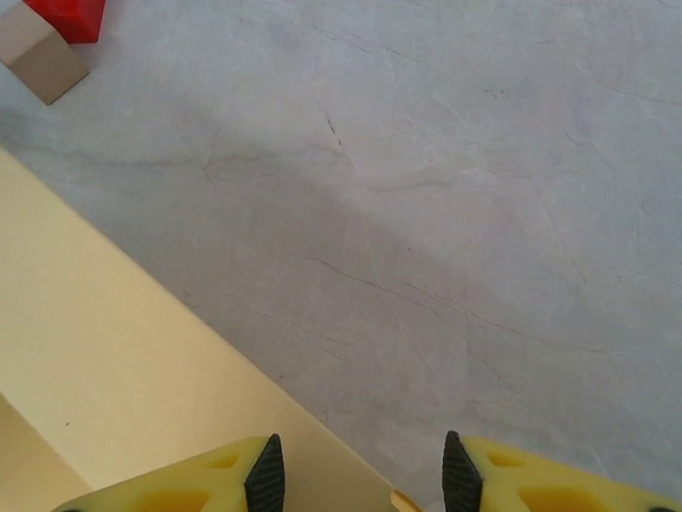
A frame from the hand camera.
Suppose two copies of the red block at (83, 20) slid sideways at the same speed in opposite directions. Which way, right or left, is the one that exits the photo first going? -> left
Is the right half of the image free of the small wooden block at (20, 38)? -> yes
Taking x to grow rightward, would the offset dx = x_object - x_centre for the red block at (83, 20) be negative or positive? -> negative
To put the small wooden block at (20, 38) at the image centre by turning the camera, should the camera turn left or right? -> left
